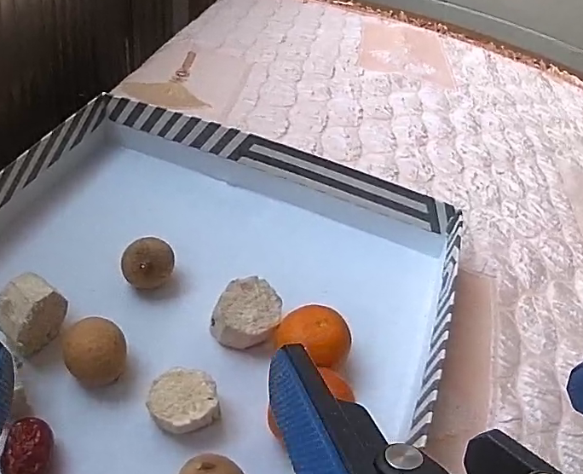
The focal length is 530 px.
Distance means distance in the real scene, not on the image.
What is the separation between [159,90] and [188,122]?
0.363 ft

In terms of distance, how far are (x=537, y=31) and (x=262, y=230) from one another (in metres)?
0.717

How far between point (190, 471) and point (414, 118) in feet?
1.101

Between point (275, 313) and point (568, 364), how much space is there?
0.173 m

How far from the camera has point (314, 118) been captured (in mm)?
387

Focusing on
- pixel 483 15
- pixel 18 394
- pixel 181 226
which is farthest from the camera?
pixel 483 15

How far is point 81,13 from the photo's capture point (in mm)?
502

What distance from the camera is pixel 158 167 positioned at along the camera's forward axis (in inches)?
12.13

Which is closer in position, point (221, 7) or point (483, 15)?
point (221, 7)

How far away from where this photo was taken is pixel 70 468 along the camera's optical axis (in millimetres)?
170

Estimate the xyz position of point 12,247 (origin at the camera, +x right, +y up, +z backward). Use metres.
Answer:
(-0.141, -0.006, -0.241)

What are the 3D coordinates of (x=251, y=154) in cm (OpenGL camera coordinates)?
(-2.2, 4.6, -29.5)

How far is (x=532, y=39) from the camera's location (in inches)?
30.00

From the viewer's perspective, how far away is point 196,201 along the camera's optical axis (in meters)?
0.293

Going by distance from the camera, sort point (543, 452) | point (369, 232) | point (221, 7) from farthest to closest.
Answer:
point (221, 7) > point (369, 232) > point (543, 452)

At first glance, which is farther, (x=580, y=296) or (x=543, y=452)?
(x=580, y=296)

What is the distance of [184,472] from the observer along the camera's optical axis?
165 mm

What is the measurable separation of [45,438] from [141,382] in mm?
50

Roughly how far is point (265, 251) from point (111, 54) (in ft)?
1.491

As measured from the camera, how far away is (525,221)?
1.134 feet

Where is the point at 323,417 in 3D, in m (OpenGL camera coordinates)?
(0.007, -0.033, -0.093)

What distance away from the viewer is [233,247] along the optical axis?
272mm

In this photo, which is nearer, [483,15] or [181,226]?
[181,226]
